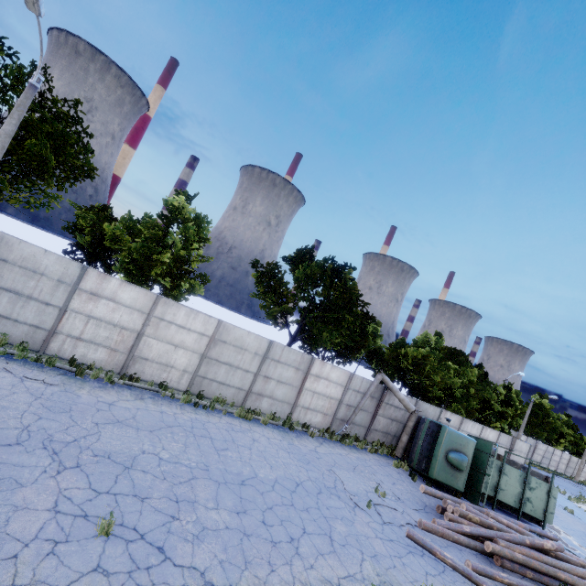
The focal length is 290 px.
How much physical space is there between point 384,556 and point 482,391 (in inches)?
953

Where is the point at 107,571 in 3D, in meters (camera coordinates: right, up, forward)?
(-3.16, -4.75, 5.00)

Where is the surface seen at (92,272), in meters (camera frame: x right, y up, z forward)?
(-8.00, 0.82, 11.66)

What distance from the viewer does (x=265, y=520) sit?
7879mm

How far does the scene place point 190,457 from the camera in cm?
911

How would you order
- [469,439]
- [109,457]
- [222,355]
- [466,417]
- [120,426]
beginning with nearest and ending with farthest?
[109,457] → [120,426] → [222,355] → [469,439] → [466,417]

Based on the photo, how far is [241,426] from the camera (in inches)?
507

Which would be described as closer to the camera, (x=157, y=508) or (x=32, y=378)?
(x=157, y=508)

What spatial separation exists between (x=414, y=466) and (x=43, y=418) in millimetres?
17505

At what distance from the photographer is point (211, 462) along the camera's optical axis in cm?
932

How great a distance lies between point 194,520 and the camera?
6840 millimetres

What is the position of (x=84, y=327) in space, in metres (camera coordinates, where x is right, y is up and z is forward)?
(-8.36, -1.38, 11.77)

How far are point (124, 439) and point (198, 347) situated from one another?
5449 mm

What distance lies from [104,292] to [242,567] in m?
10.5

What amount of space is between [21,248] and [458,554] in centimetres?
1930

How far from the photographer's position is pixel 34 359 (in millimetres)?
10445

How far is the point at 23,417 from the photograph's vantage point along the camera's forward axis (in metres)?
7.59

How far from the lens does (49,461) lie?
666 centimetres

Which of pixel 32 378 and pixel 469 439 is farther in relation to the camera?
pixel 469 439

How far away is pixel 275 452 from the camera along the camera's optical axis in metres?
11.9

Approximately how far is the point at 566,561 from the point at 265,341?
15620mm

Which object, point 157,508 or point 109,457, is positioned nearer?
point 157,508

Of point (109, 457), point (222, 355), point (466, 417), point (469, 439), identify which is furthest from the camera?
point (466, 417)
